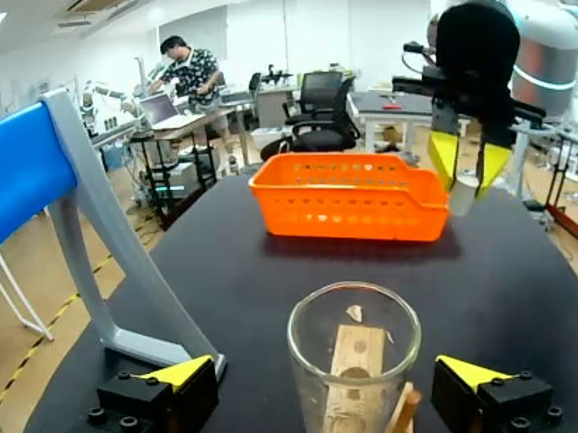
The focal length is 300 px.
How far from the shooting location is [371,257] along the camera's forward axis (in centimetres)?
38.7

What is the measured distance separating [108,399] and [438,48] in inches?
11.11

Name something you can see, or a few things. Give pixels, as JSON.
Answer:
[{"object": "clear glass test tube", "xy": [352, 384]}]

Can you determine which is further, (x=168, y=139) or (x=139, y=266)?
(x=168, y=139)

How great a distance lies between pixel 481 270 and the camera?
33.7 cm

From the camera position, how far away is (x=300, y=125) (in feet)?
7.024

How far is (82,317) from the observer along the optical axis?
139.0 cm

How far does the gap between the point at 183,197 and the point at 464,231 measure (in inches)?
93.05

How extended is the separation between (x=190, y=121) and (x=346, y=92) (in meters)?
1.128

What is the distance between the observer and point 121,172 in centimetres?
393.3

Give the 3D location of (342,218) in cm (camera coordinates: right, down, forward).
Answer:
(7.4, 0.3, 41.3)

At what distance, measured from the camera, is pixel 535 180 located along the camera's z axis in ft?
8.077

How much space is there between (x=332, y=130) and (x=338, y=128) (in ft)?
0.175

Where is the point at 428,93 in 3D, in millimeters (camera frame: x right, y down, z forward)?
(111, -106, 214)

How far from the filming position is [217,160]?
279.3 cm

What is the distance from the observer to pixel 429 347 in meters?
0.249

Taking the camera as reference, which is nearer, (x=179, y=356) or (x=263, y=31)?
(x=179, y=356)
